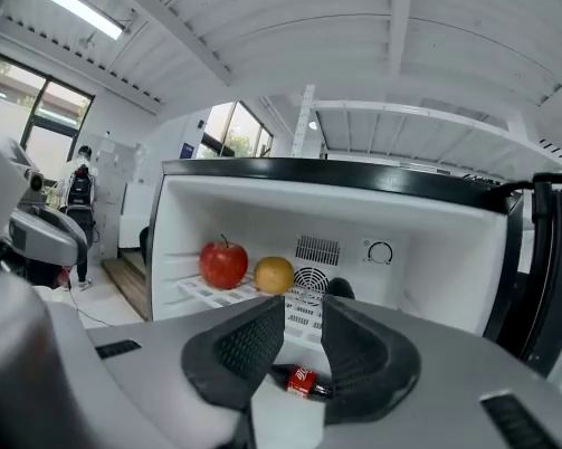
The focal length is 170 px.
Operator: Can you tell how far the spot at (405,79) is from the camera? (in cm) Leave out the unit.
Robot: 96.2
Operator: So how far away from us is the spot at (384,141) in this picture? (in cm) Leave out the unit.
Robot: 92.6
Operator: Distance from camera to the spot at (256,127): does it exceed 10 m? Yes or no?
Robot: No
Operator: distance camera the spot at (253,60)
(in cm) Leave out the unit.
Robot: 140.0
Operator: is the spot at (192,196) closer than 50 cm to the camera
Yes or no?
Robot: Yes
